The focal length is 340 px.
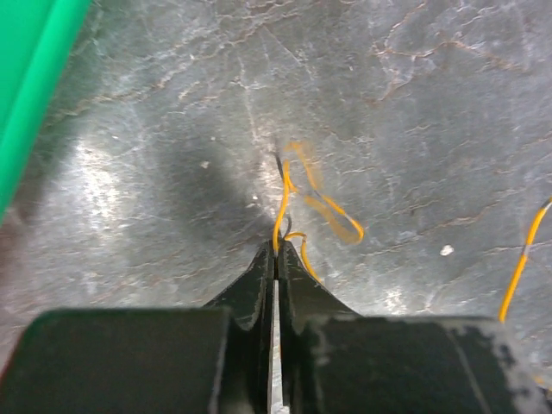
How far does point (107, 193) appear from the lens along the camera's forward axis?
12.8 centimetres

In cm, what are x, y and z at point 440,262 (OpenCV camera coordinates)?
(8.7, 3.0, 18.4)

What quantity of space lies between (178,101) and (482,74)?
0.453ft

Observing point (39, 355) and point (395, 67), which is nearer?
point (39, 355)

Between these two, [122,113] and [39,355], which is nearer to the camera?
[39,355]

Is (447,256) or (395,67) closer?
(395,67)

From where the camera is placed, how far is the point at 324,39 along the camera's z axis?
5.24 inches

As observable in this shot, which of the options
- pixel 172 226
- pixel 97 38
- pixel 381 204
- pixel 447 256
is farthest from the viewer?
pixel 447 256

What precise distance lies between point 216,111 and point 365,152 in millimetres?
68

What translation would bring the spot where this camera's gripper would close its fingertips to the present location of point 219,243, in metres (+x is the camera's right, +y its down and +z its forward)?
(-0.024, -0.004, -0.003)

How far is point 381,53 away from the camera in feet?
0.463

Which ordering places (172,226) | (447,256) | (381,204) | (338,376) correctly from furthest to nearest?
(447,256)
(381,204)
(172,226)
(338,376)

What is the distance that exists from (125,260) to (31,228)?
35mm

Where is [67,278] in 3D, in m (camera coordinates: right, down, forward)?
(-0.085, 0.028, 0.134)

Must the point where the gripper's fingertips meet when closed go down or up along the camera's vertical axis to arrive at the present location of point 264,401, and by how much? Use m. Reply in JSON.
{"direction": "down", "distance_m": 0.024}

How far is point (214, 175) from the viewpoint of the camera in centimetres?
13.7

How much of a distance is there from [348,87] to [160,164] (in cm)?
8.3

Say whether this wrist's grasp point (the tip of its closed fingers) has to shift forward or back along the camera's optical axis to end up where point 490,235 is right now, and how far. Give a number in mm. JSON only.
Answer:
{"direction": "forward", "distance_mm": 39}

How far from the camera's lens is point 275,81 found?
0.133m

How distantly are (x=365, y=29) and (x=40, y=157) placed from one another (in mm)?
133

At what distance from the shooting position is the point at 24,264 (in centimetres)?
12.8

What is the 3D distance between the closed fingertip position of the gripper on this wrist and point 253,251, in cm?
1.1

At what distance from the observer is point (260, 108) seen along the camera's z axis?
0.134 m

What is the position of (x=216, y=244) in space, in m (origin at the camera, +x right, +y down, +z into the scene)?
(-0.028, 0.016, 0.146)

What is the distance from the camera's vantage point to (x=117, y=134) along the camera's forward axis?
0.123 metres

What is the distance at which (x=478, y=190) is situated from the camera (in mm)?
176
